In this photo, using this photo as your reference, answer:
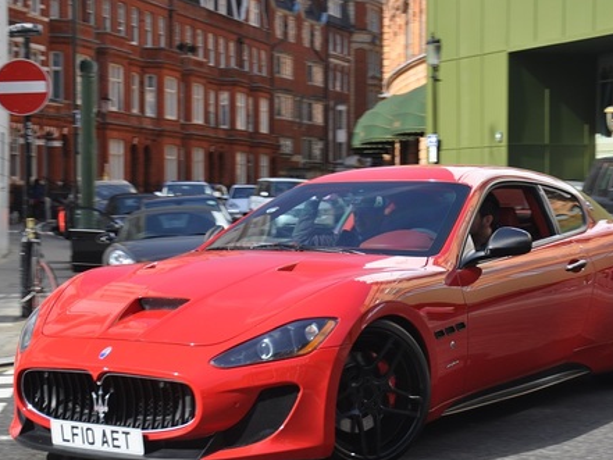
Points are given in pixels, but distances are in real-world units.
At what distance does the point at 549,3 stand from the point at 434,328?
2854 centimetres

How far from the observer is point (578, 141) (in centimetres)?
3479

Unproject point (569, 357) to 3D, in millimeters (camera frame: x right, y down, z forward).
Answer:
(1449, 705, 6530)

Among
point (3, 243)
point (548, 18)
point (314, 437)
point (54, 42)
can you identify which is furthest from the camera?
point (54, 42)

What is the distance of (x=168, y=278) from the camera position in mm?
5425

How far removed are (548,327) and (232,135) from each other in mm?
71567

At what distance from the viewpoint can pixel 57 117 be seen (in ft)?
178

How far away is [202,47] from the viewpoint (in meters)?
75.0

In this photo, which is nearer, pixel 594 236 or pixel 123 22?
pixel 594 236

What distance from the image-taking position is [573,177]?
113 feet

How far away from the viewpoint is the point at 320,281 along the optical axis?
5130mm

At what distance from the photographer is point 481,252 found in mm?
5826

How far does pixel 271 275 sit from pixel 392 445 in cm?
91

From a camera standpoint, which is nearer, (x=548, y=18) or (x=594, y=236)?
(x=594, y=236)

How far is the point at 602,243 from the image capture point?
698 cm

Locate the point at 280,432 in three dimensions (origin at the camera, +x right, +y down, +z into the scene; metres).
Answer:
(-0.10, 0.80, 4.69)

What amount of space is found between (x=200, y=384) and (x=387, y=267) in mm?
1226

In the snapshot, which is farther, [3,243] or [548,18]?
[548,18]

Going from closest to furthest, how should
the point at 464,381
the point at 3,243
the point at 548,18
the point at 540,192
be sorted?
the point at 464,381 < the point at 540,192 < the point at 3,243 < the point at 548,18

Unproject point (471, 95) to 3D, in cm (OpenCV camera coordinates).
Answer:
(500, -407, 3560)

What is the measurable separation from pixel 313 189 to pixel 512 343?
1.42 metres

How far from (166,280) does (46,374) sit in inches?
28.2

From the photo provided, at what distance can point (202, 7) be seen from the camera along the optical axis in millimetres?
74922
